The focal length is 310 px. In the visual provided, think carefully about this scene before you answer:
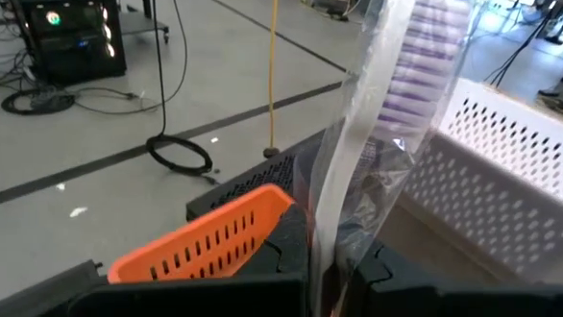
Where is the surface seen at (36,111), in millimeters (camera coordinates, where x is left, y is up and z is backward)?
(1307, 248, -1660)

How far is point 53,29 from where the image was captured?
1771 millimetres

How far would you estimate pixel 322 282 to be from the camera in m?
0.079

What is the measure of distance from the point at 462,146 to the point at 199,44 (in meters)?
2.752

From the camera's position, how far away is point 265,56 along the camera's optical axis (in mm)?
2691

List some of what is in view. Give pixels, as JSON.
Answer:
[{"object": "clear wrapper", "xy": [379, 120]}]

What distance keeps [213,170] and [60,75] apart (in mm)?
1228

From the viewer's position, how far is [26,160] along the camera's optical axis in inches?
54.88

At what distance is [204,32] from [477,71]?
268.1cm

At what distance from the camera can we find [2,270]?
1.009 metres

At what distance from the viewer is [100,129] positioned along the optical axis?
5.357ft

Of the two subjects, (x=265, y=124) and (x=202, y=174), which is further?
(x=265, y=124)

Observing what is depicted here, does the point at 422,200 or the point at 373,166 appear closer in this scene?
the point at 373,166

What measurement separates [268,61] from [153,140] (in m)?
1.474

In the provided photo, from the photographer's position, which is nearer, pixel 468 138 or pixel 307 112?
pixel 468 138

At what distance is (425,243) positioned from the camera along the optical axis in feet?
0.889

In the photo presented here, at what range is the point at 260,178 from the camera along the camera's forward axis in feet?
2.311

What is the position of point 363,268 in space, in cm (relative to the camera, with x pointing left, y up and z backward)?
(-1.7, -2.3, -6.3)
